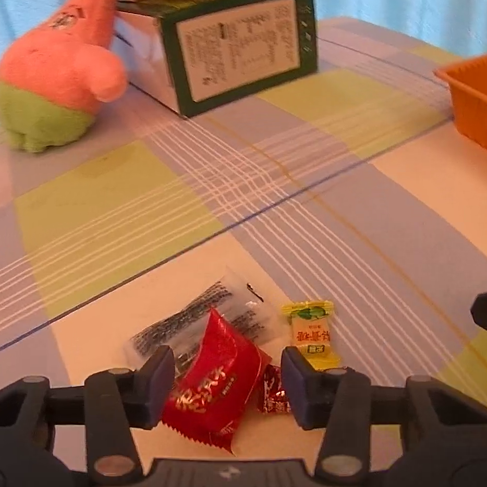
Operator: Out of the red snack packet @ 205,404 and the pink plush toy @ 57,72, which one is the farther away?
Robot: It's the pink plush toy.
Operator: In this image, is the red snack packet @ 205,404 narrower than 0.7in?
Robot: No.
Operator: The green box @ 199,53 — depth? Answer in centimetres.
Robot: Around 36.6cm.
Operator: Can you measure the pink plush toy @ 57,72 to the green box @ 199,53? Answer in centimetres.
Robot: My estimate is 15.2cm.
